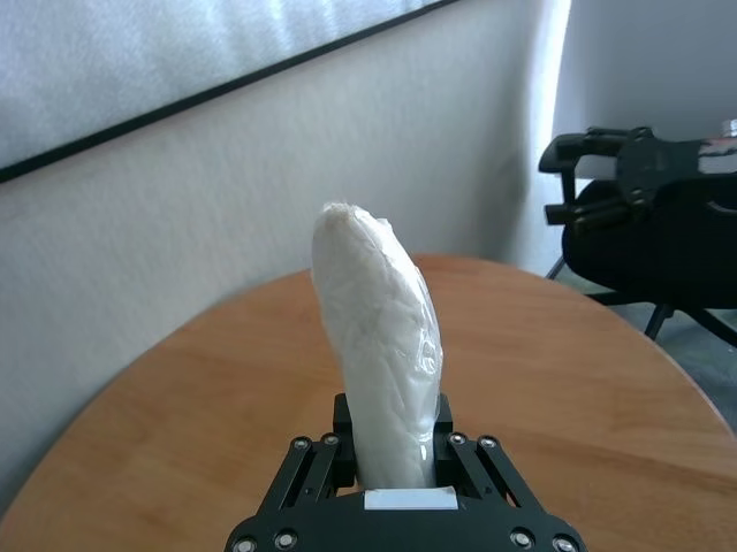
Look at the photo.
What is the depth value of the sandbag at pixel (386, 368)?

The depth is 148 mm.

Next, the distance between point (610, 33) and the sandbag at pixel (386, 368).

It's about 1290 mm.

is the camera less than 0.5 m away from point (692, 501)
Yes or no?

Yes.

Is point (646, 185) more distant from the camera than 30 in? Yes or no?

No.

